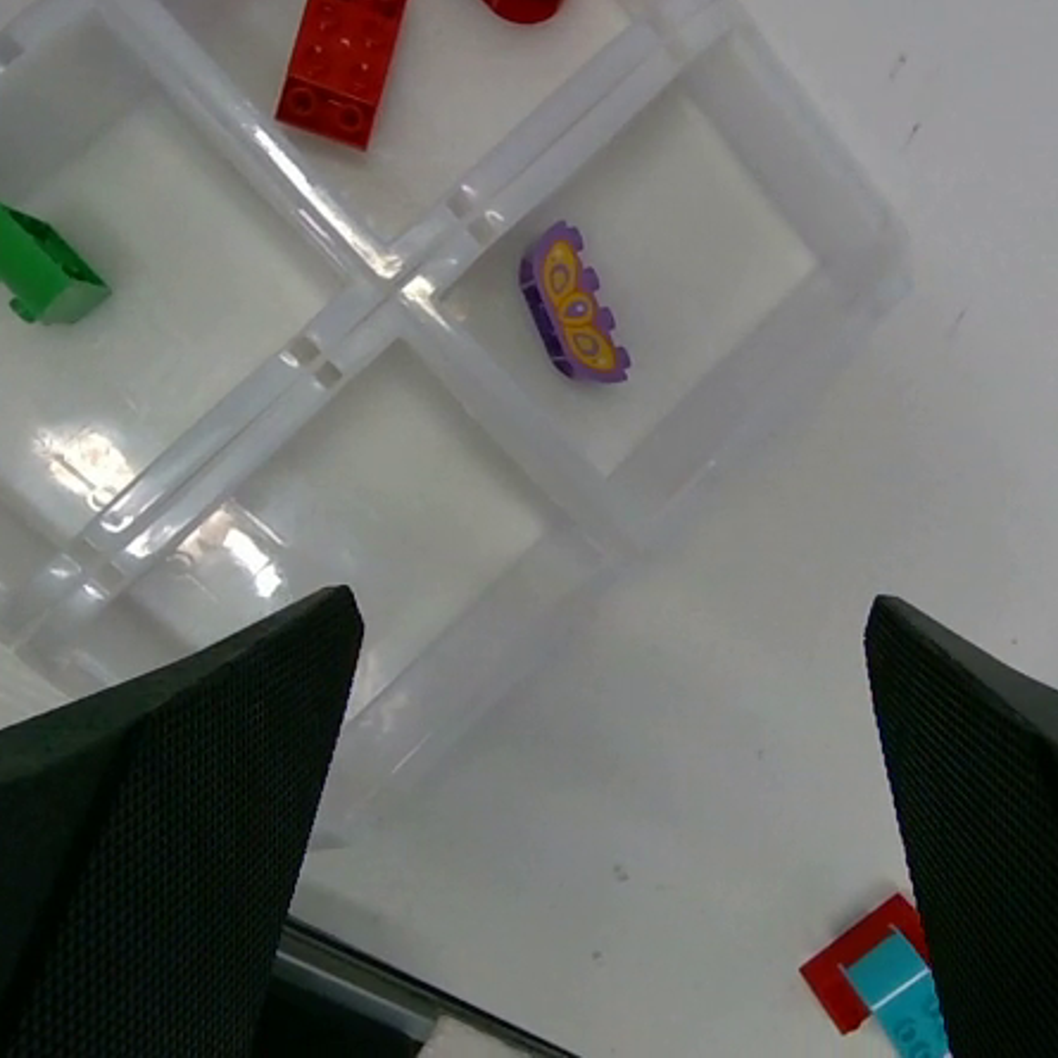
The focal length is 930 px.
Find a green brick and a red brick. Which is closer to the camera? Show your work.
Green brick: pixel (32, 262), depth ~ 29.1 cm
Red brick: pixel (343, 43), depth ~ 32.3 cm
Comparison: 29.1 < 32.3
Closer to the camera: green brick
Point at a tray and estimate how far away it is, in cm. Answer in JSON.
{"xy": [838, 222], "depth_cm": 37.9}
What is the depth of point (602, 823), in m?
0.417
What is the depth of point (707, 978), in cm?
44.2
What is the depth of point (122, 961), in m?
0.084
